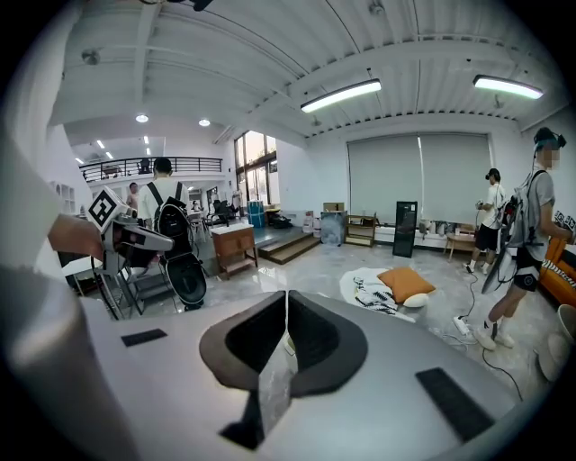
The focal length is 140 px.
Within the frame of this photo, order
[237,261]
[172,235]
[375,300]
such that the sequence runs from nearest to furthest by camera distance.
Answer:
[172,235]
[375,300]
[237,261]

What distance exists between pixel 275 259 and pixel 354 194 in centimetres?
253.2

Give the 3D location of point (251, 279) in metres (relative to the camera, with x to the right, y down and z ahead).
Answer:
(-0.592, 0.815, 1.924)

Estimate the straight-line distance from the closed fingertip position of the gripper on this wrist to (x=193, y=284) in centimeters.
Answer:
130.0

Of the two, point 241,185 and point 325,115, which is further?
point 241,185

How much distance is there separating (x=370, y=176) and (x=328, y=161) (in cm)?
115.0

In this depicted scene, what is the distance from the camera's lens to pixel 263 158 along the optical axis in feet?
17.419

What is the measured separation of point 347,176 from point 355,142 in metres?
0.943

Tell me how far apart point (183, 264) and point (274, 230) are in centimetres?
300.3

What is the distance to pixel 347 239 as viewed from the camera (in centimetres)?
317.3

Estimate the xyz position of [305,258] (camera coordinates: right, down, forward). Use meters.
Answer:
(0.278, 0.639, 2.546)

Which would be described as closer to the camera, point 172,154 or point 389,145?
point 389,145

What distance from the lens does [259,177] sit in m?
5.722

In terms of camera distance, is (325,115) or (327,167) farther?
(327,167)

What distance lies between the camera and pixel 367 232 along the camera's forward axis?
3049 mm

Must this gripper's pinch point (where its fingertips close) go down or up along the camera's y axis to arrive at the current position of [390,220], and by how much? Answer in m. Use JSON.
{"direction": "up", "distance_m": 0.179}

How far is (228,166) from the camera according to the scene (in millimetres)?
6937

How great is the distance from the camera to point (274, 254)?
2.601 meters

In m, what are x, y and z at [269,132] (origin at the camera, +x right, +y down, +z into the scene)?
(-0.478, -2.068, 2.685)

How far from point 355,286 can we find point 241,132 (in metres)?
7.988

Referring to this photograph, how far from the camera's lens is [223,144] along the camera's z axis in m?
6.977

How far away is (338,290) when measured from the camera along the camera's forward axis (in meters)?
1.282

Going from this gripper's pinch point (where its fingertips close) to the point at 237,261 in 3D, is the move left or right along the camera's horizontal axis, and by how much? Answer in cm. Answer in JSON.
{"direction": "left", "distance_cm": 95.3}

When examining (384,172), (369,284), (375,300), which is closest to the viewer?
(375,300)

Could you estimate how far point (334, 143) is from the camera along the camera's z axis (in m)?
3.192

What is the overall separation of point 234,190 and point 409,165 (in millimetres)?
7290

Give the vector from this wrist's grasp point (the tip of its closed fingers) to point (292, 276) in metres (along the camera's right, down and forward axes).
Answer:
(0.037, 0.718, 1.857)
